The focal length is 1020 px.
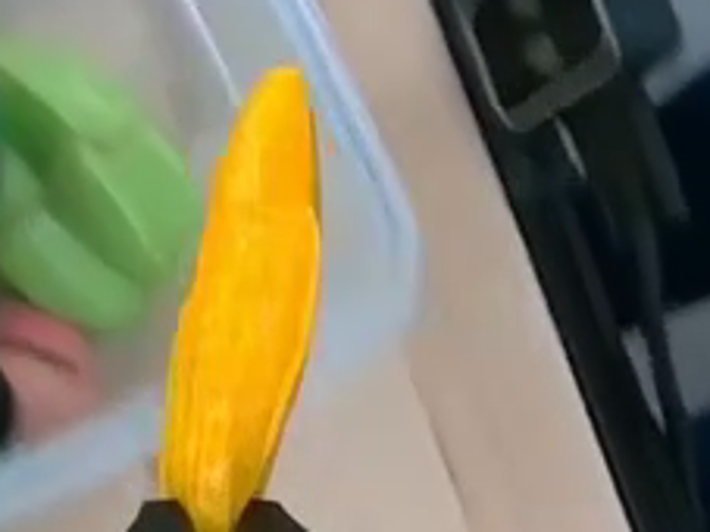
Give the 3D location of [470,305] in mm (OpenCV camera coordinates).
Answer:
(31, 12, 306)

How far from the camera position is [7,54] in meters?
0.214

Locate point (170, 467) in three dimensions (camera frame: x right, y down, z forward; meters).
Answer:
(-0.020, 0.022, 0.107)

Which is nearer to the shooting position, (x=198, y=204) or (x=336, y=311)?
(x=336, y=311)

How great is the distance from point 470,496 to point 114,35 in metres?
0.159

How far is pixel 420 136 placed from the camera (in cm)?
31.7

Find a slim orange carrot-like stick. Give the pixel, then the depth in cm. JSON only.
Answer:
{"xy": [245, 327], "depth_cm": 11.2}

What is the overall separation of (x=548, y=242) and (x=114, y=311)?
0.153m

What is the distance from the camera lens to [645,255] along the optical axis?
0.312m

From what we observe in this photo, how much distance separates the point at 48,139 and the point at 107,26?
0.248 feet

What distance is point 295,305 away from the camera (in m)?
0.115

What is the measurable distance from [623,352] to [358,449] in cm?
9.7

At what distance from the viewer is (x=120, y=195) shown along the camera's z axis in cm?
21.4

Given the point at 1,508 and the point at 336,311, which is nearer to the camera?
the point at 1,508

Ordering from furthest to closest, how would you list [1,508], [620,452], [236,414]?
1. [620,452]
2. [1,508]
3. [236,414]

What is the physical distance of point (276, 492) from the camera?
10.12 inches

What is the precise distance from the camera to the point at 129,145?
0.222 metres

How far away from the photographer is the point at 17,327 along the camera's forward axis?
205 mm
